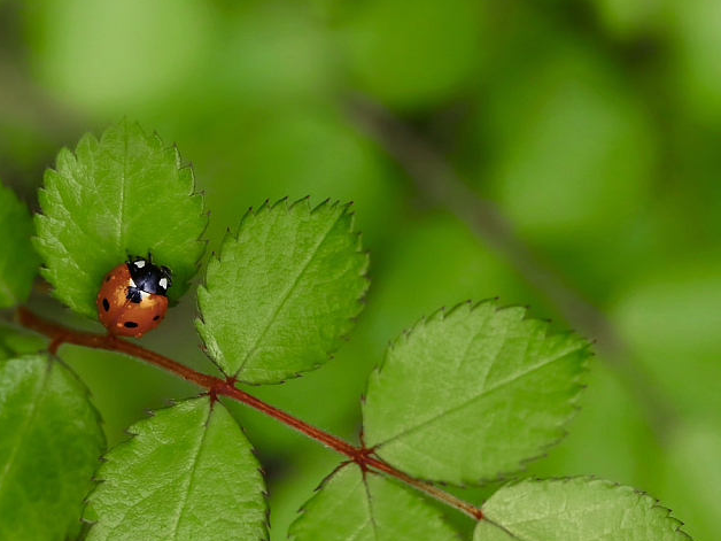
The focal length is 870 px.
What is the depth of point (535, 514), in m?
0.068
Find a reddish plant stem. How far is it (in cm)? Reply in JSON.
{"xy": [238, 394], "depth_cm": 7.1}
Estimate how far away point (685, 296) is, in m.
0.101
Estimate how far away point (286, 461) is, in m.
0.095
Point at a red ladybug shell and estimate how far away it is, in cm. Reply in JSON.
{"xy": [133, 298], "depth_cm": 7.4}
